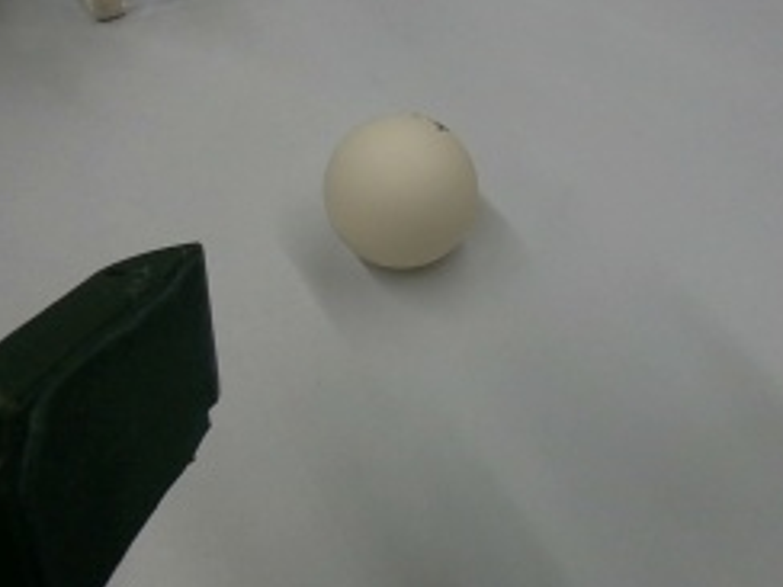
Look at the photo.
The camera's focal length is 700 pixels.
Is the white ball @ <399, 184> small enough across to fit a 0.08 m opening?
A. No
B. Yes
B
